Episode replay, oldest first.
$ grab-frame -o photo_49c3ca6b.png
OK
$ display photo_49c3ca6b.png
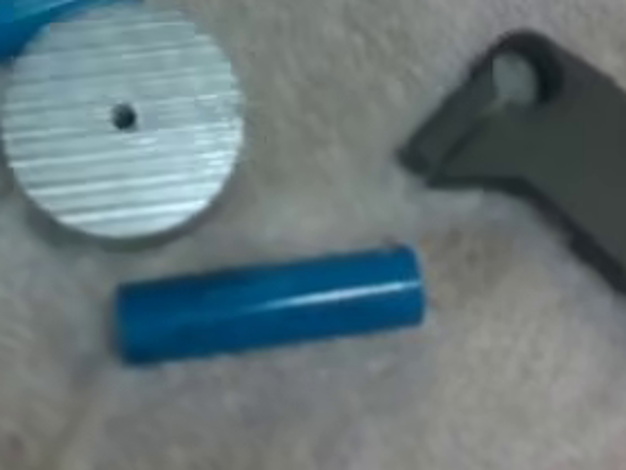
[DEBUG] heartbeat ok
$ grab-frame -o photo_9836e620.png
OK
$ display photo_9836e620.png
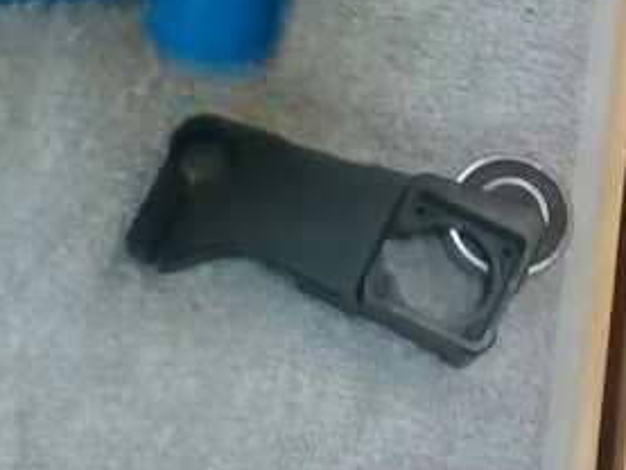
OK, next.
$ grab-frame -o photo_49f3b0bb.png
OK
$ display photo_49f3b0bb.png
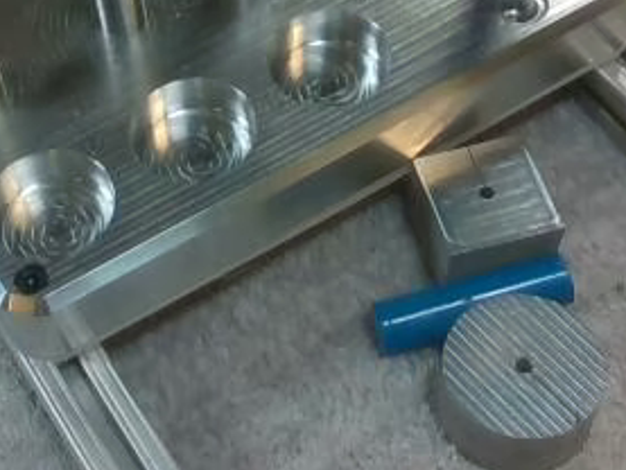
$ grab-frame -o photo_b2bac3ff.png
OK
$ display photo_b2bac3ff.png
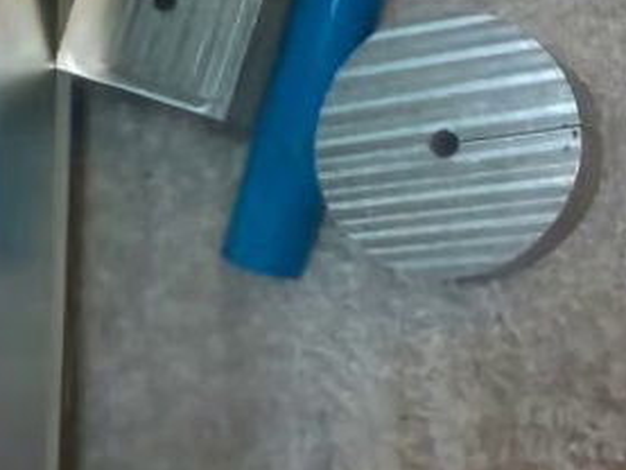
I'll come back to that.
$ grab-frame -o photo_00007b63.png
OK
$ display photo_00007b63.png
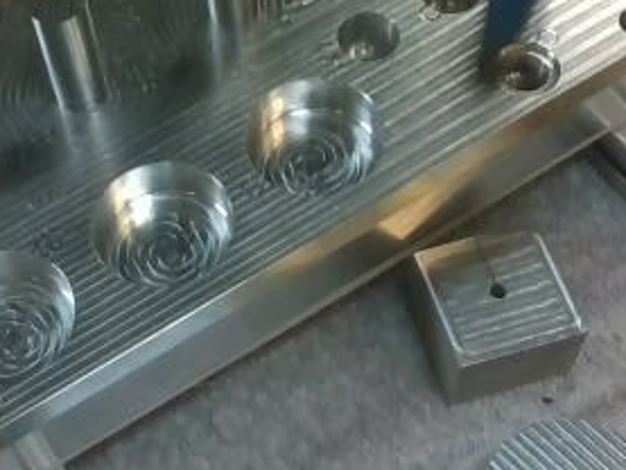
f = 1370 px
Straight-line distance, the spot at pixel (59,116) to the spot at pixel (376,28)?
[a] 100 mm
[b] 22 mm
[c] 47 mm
a

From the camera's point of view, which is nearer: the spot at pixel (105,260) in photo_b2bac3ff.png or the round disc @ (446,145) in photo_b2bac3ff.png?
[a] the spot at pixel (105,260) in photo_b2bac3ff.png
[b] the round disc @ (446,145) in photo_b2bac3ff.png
b

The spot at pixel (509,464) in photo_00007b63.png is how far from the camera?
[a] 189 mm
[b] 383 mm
b

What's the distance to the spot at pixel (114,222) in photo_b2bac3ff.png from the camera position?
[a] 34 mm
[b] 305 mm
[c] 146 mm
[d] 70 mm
b

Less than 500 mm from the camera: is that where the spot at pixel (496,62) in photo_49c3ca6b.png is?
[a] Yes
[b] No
a

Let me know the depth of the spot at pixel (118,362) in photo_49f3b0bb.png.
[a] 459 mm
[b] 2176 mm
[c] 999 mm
a

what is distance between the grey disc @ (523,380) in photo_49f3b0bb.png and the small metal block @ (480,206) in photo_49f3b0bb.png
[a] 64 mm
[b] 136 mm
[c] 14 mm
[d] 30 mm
a

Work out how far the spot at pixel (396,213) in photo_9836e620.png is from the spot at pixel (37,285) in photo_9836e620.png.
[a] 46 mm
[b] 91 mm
b

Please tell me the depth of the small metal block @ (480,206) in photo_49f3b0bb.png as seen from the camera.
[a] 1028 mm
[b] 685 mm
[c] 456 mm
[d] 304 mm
c

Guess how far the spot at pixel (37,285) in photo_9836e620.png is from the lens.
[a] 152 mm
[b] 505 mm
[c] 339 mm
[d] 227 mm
c

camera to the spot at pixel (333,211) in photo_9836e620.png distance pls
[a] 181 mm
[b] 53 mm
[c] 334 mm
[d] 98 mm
c

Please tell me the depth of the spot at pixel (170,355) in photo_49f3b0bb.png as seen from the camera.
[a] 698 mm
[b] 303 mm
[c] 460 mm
c

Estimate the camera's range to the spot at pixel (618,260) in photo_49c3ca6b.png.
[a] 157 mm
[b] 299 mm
b

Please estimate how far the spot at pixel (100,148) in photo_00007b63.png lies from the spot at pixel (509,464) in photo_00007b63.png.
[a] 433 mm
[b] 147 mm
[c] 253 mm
b

